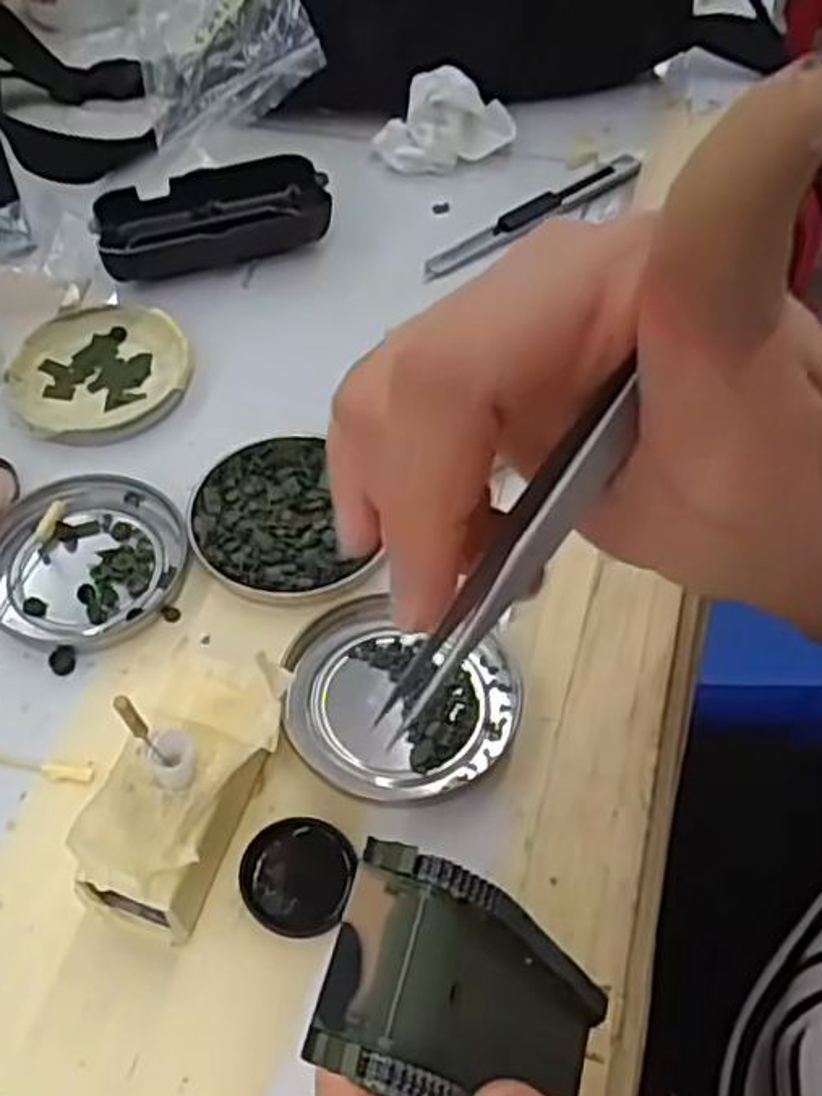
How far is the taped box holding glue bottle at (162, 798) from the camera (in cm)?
28.4
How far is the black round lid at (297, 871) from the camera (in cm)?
28.5
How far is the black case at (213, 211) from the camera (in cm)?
44.5
